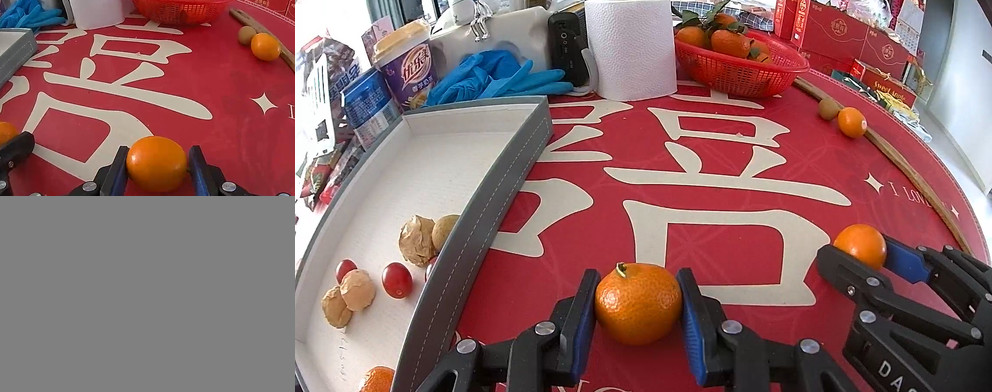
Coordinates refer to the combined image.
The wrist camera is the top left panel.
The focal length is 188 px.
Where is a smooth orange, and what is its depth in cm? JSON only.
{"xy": [156, 162], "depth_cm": 9.5}
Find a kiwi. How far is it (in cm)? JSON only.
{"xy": [247, 35], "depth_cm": 20.5}
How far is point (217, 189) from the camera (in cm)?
7.5
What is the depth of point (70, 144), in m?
0.13
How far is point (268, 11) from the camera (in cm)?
31.5
